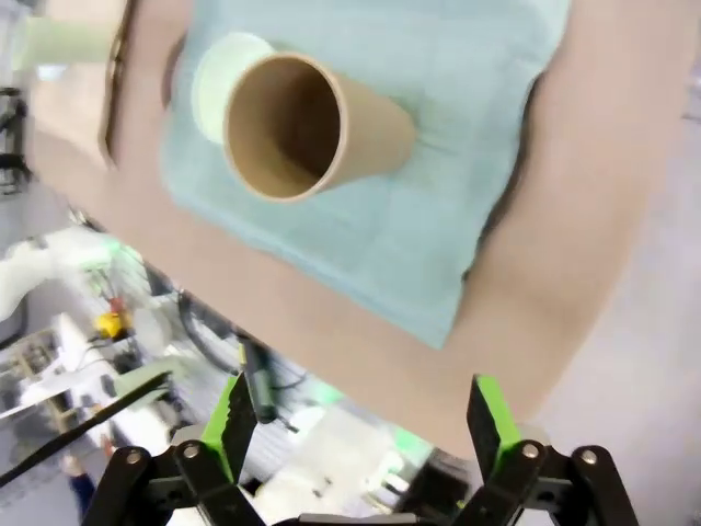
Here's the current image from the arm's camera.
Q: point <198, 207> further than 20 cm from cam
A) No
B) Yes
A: B
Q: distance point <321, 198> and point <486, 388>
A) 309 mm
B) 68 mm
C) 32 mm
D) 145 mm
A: A
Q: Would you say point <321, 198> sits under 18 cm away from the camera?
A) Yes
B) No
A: B
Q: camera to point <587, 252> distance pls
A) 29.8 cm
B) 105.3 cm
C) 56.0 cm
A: A
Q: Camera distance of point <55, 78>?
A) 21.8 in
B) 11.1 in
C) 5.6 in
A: A
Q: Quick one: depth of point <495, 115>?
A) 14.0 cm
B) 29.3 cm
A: B
